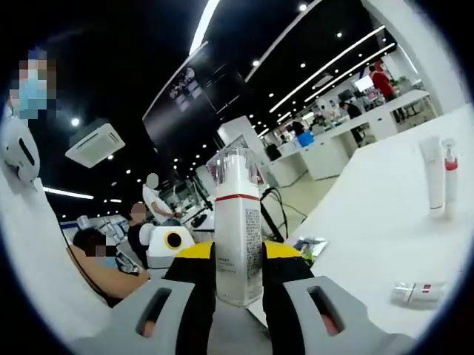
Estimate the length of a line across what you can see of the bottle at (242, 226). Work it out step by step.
Actual size ≈ 3.1 cm
Edge pixels: (216, 228), (260, 225)
Apparent size = √((260 − 216)² + (228 − 225)²) = 44 px
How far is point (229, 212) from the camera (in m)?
0.102
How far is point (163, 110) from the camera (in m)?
0.704
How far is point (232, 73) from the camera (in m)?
0.524
